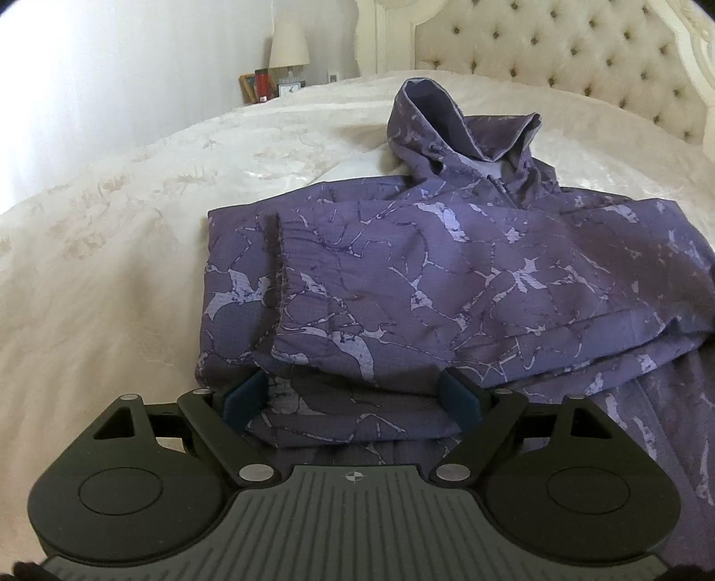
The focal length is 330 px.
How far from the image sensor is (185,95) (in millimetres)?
1079

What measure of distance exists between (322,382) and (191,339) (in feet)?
0.236

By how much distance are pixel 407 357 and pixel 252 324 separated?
71 mm

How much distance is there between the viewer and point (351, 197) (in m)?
0.259

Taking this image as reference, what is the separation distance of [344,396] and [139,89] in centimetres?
137.6

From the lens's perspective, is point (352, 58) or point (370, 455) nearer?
point (370, 455)

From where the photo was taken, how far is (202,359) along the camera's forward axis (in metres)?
0.136

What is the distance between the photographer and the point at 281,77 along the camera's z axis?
4.346 ft

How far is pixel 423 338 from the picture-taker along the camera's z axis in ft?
0.499

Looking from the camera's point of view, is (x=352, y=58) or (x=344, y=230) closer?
(x=344, y=230)

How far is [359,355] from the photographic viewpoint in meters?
0.137

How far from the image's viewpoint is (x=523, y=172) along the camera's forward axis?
323mm

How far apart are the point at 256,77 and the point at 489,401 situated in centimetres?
151.5

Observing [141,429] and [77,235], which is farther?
[77,235]

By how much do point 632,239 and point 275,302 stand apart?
12.00 inches

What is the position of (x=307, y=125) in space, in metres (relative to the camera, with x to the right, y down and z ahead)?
(-0.076, -0.283, 0.499)

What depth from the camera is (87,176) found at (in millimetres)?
362

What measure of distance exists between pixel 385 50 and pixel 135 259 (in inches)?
56.18

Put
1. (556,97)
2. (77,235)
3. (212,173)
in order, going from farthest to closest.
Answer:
(556,97), (212,173), (77,235)

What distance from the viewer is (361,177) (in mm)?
309

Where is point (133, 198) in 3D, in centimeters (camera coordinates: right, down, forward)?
(-23.3, -10.4, 28.7)

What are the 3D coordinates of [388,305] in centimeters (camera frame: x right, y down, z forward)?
(1.8, 0.4, 16.6)

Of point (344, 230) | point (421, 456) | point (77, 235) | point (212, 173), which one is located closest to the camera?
point (421, 456)
